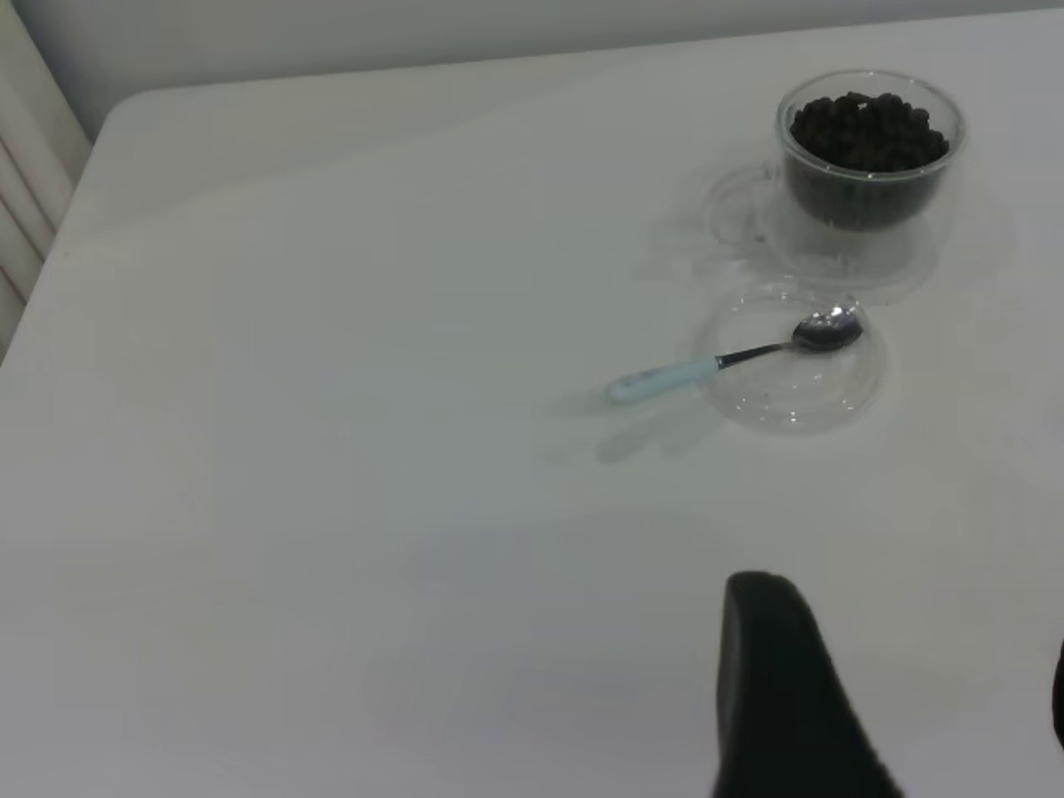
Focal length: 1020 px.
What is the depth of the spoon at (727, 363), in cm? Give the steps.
Actual span ≈ 12.9 cm
Endpoints: (612, 402), (858, 321)
Span in the image = √((858 − 612)² + (402 − 321)²) = 259 px
Distance from the camera = focal length × actual span ÷ span in the image = 1020 × 12.9 ÷ 259 = 50.8 cm
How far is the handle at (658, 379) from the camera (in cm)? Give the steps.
Actual span ≈ 5.7 cm
Endpoints: (608, 396), (717, 361)
Span in the image = √((717 − 608)² + (396 − 361)²) = 114 px
Distance from the camera = focal length × actual span ÷ span in the image = 1020 × 5.7 ÷ 114 = 51.0 cm
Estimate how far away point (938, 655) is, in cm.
39.5
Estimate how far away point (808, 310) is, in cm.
51.5
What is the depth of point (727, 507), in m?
0.445
